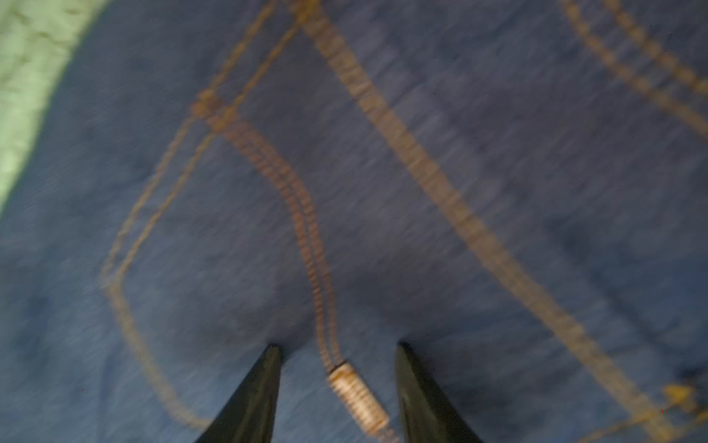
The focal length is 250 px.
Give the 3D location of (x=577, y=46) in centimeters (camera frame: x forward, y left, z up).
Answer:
(6.7, -6.5, 4.3)

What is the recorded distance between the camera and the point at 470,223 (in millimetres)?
82

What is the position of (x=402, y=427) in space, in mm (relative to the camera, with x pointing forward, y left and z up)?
(91, -24, -73)

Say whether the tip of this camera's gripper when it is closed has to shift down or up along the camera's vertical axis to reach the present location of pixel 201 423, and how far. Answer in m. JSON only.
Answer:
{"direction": "down", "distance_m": 0.032}

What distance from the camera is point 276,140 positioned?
8.8 cm

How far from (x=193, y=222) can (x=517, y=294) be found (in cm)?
11.9

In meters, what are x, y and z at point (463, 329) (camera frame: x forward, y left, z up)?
(0.086, -0.044, -0.037)

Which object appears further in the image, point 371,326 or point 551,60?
point 371,326

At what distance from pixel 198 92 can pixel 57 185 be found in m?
0.068

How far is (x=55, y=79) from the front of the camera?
108mm

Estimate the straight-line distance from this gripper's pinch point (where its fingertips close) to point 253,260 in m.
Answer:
0.047

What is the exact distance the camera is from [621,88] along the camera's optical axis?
0.067m

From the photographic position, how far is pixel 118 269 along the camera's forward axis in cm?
10.0

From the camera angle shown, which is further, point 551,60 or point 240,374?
point 240,374

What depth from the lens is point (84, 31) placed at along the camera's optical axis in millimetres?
101

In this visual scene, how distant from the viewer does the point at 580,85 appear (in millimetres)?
68

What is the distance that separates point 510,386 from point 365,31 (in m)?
0.120

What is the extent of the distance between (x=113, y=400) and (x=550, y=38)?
203 mm

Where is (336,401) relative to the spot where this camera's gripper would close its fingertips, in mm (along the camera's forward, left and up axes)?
(2, -1, -17)

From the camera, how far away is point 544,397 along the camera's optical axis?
0.084 metres

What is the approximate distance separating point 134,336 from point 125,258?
3.2 centimetres

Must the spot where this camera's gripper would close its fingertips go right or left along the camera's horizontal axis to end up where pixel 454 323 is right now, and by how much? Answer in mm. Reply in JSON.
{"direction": "right", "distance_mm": 42}

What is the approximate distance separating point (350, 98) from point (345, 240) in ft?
0.149

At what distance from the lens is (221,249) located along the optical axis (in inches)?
3.81
